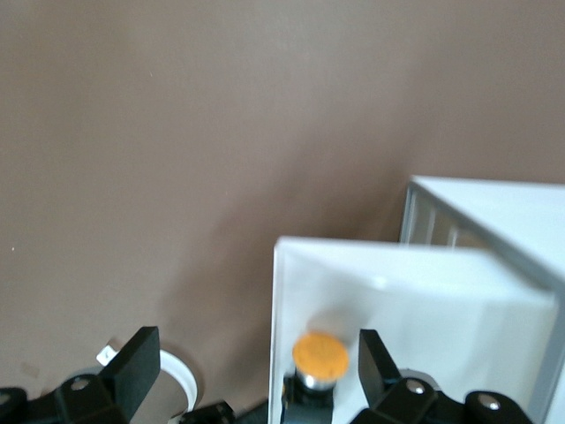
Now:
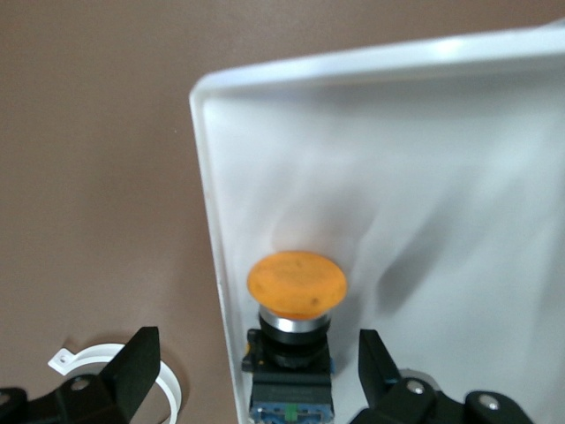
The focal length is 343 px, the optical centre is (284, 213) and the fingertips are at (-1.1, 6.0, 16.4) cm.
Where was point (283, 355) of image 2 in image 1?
[307, 397]
